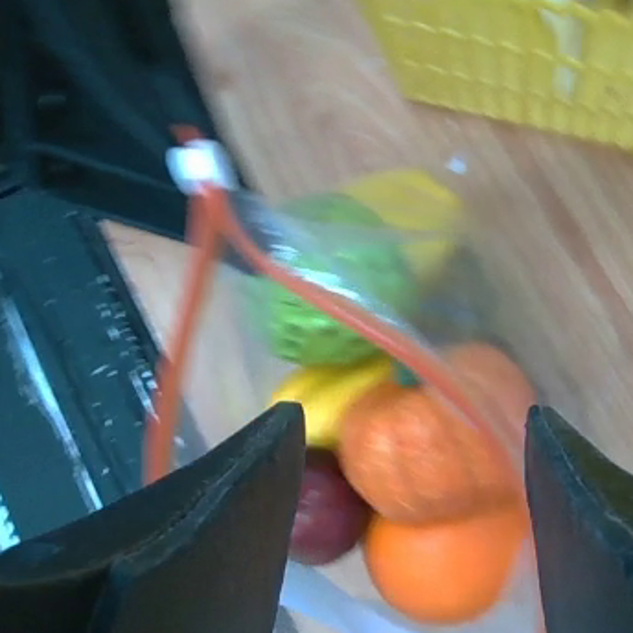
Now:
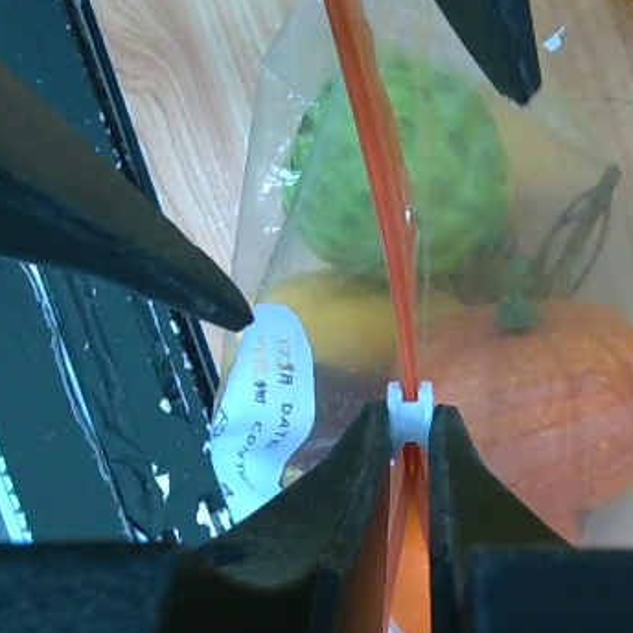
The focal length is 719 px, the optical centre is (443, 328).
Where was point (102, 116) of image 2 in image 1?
[102, 277]
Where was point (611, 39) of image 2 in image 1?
[501, 156]
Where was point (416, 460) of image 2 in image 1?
moved
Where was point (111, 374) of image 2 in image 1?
[129, 491]
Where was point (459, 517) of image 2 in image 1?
on the gripper
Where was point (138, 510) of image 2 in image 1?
hidden
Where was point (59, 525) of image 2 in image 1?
out of view
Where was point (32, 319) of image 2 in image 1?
[56, 454]
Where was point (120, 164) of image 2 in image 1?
[122, 314]
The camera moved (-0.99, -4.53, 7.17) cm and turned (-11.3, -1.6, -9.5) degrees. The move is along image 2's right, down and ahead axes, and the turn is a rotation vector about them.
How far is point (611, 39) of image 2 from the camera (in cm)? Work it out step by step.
Match in image 1: (501, 156)
Lens distortion: small
Without the rotation = (501, 156) rotated by (11.3, 1.6, 9.5) degrees = (568, 11)
Parallax in x = 568 - 611 = -43 px
Pixels from centre = 568 - 443 = 125 px
Depth = (focal length * move right - pixels from centre * move ahead) / parallax = (719 * (-0.99) - 125 * 7.17) / (-43) = (-711.81 - 896.25) / (-43) = -1608.06 / (-43) = 37.4 cm
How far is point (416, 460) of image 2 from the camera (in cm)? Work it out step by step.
Match in image 1: it moved, so can't triangulate
Depth: about 13.8 cm
